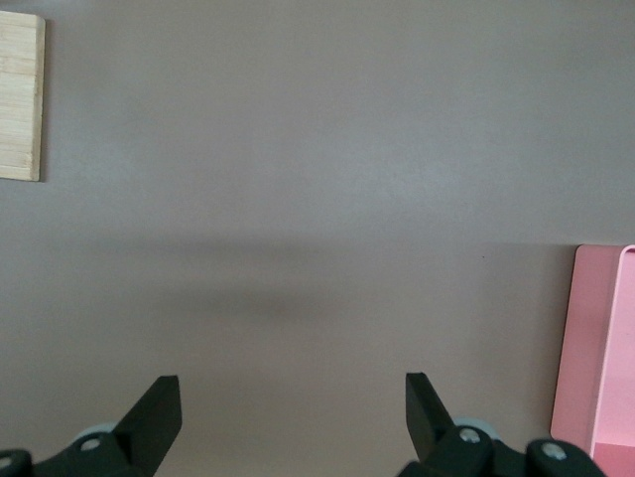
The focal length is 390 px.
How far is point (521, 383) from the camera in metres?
0.581

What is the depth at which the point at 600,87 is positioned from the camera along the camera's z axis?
0.536m

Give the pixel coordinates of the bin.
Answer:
(595, 348)

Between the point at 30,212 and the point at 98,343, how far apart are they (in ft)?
0.754

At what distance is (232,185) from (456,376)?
1.465 feet

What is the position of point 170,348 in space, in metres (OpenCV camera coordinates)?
(-0.236, 0.170, 0.601)

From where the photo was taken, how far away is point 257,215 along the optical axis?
57.6 centimetres

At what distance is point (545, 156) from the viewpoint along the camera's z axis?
1.800 feet

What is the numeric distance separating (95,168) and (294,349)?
1.345ft

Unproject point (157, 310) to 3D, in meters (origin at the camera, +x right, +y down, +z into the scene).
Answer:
(-0.254, 0.110, 0.596)

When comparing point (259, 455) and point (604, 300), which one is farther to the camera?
point (259, 455)

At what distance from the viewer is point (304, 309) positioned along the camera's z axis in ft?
1.923

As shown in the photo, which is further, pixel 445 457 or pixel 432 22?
pixel 432 22

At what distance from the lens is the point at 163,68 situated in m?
0.563

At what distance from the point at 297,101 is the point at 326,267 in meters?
0.247

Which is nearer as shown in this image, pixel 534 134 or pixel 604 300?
pixel 604 300

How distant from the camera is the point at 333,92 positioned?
55.5 centimetres

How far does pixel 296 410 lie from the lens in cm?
60.1
